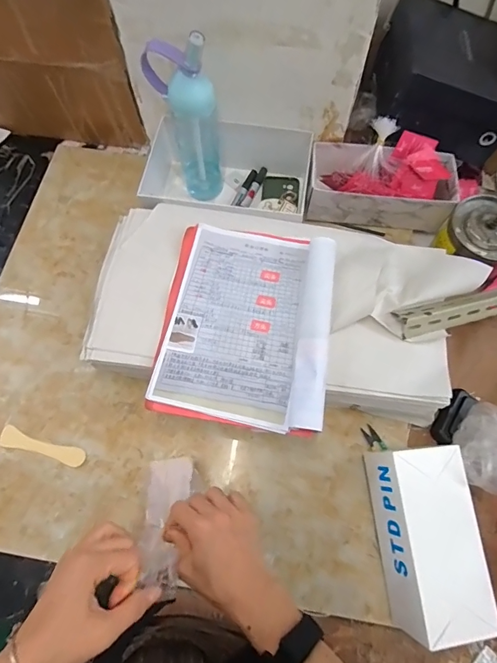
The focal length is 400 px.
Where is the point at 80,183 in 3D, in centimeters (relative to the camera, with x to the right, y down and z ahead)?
(-36.0, -31.7, 85.8)

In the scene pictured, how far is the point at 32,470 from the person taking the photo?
66.8cm

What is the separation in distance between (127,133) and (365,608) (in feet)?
3.34

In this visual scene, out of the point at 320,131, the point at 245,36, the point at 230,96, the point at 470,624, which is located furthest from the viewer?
the point at 320,131

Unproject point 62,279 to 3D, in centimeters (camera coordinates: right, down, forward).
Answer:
(-36.9, -10.3, 79.5)

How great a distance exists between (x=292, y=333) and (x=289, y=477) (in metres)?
0.24

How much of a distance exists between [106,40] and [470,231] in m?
0.77

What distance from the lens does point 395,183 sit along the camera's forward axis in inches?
30.27

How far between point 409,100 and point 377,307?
0.41m

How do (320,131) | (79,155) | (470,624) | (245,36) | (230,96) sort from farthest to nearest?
1. (79,155)
2. (320,131)
3. (230,96)
4. (245,36)
5. (470,624)

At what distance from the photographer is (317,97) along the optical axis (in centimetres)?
70.5

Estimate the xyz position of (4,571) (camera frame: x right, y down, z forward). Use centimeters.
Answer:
(-38.0, 37.4, 62.5)

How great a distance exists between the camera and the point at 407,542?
541 mm

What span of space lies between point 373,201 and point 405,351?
314 millimetres

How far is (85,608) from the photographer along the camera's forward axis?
315mm

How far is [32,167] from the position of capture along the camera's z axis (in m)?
0.90

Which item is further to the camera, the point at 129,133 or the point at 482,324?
the point at 129,133

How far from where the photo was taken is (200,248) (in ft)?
2.17

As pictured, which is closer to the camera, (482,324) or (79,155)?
(482,324)

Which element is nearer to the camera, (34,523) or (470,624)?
(470,624)

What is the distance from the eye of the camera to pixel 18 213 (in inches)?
33.30

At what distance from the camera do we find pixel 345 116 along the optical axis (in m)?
0.73

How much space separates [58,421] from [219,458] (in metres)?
0.29
